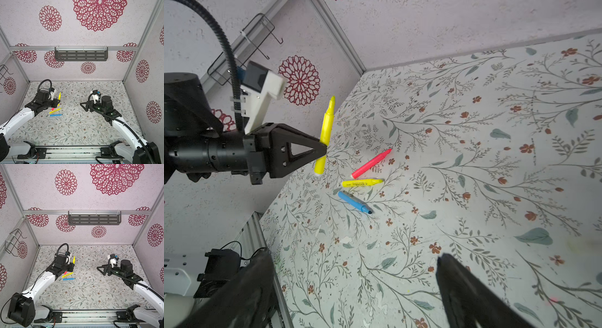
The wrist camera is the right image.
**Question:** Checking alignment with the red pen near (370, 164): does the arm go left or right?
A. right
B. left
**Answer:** A. right

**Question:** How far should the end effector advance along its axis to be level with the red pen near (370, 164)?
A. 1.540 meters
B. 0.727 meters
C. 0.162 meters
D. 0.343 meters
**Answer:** D. 0.343 meters

